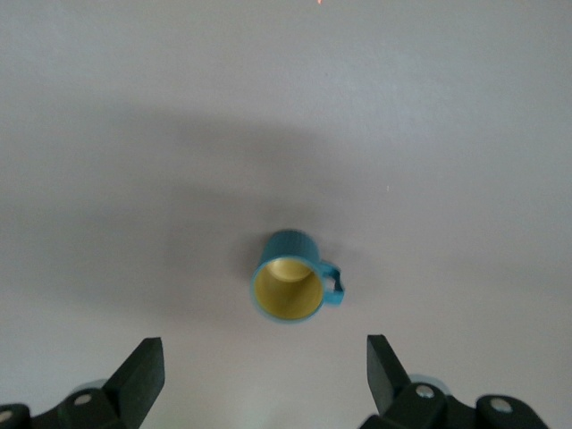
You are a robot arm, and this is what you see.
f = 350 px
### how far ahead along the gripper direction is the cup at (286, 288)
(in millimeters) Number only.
283

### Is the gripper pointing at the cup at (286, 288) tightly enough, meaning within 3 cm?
No.

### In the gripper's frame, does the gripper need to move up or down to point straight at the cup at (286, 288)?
down

